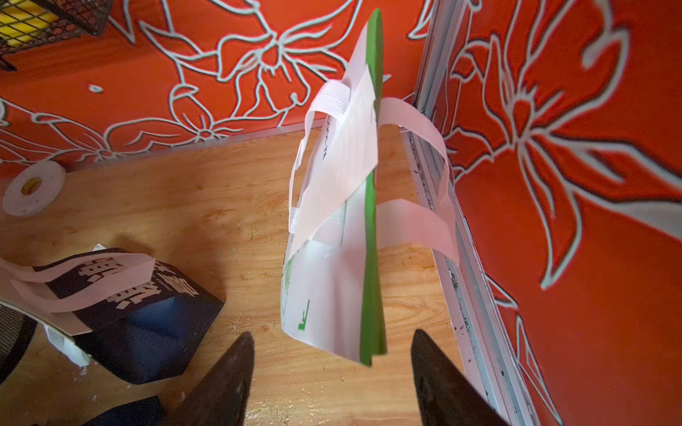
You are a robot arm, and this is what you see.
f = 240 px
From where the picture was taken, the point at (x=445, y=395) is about 68 mm away.
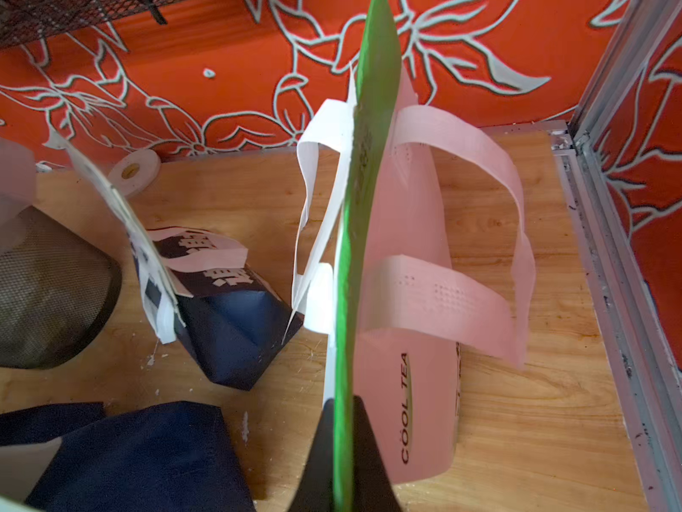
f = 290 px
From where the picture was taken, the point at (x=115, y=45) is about 448 mm away.
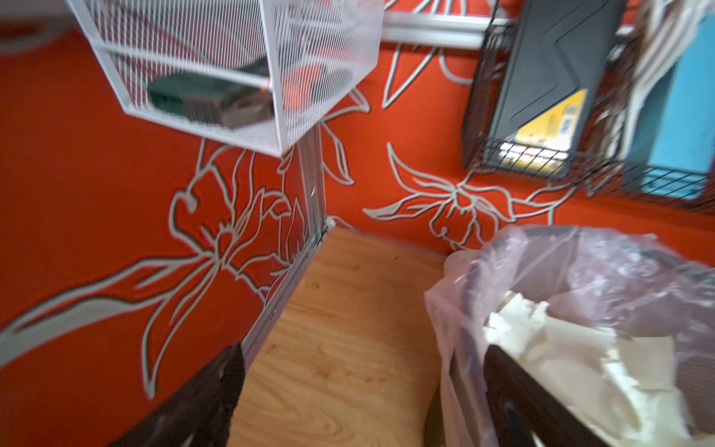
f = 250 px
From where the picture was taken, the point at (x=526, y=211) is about 467 mm away.
